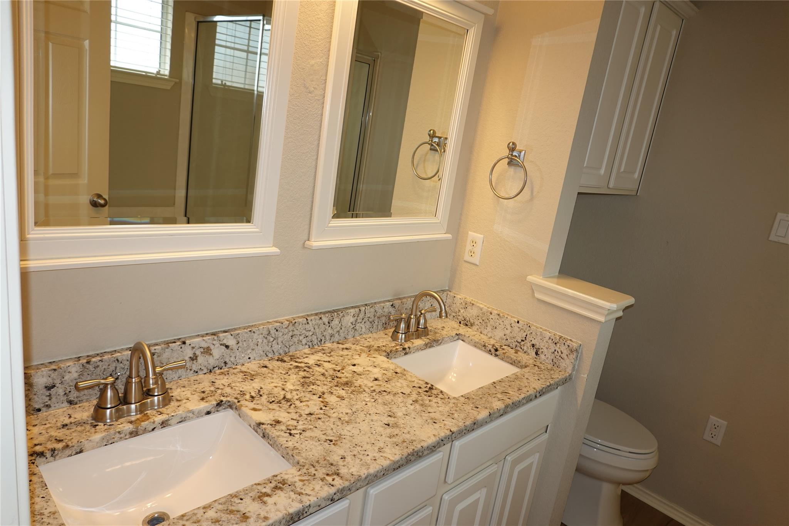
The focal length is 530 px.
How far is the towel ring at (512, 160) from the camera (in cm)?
182.9
